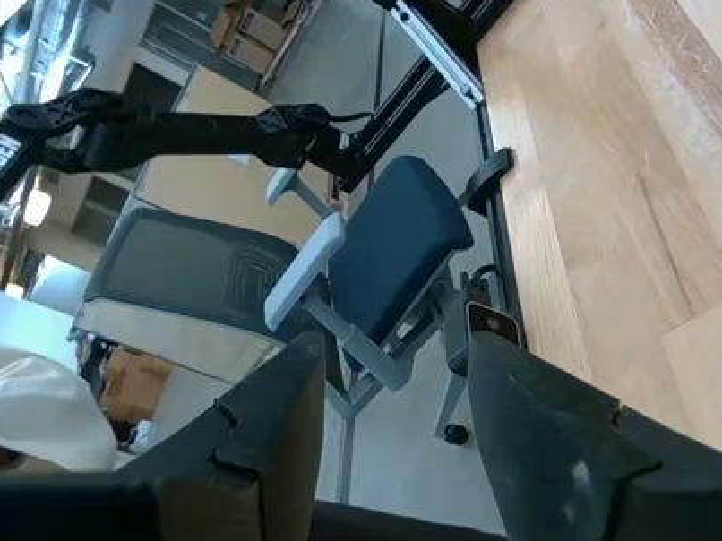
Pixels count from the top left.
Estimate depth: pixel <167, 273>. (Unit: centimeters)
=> Looks like 133.3 centimeters.
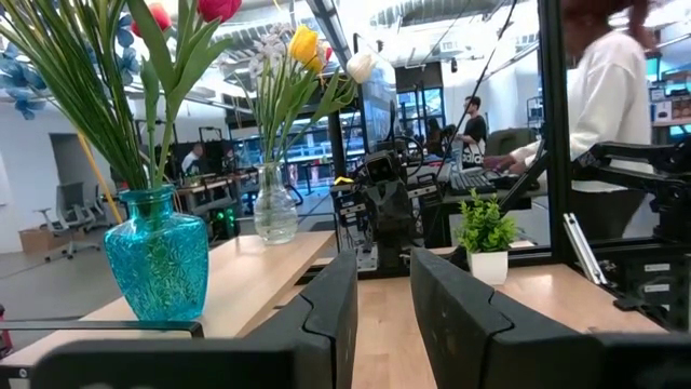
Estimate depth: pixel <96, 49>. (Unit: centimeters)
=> Looks like 27.4 centimeters.
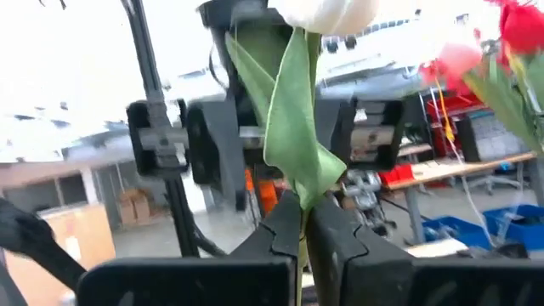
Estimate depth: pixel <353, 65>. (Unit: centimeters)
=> Looks like 483.4 centimeters.
